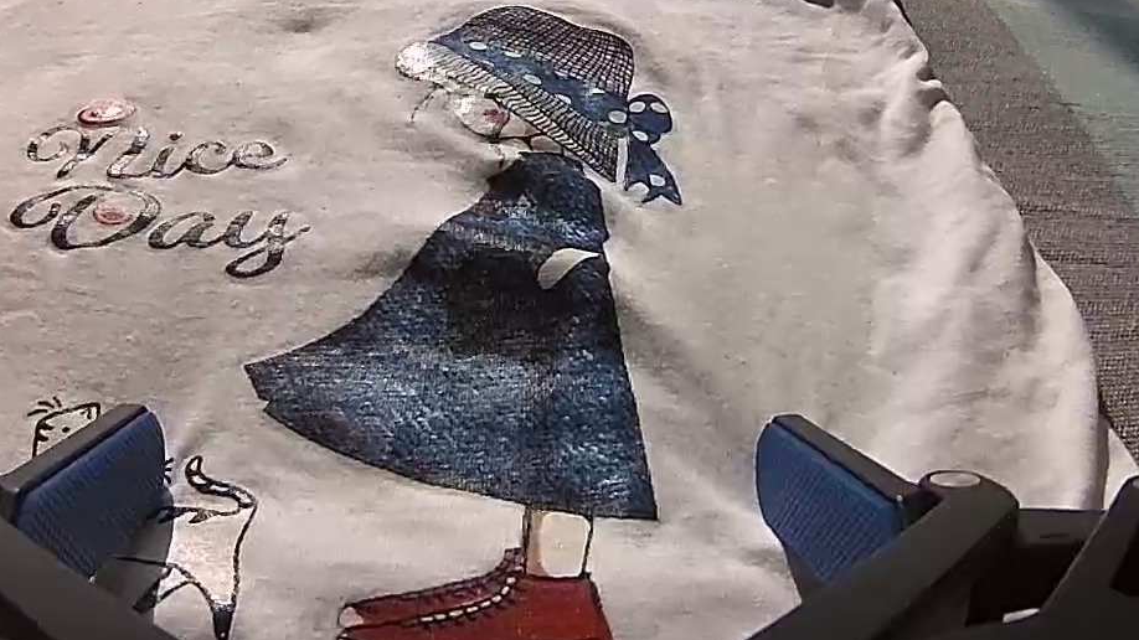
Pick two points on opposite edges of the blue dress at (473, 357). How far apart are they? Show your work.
Real size ~ 6.7 cm
Opposite edges: (259, 395), (617, 332)
Size in pixels = sqrt((617 - 259)**2 + (395 - 332)**2) = 364 px
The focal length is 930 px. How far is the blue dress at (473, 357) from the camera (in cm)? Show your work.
Depth = focal length * real size / size in pixels = 930 * 6.7 / 364 = 17.1 cm
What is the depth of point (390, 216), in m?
0.196
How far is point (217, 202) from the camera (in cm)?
20.1
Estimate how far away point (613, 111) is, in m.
0.231
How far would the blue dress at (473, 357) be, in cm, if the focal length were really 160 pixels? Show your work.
Depth = focal length * real size / size in pixels = 160 * 6.7 / 364 = 2.9 cm
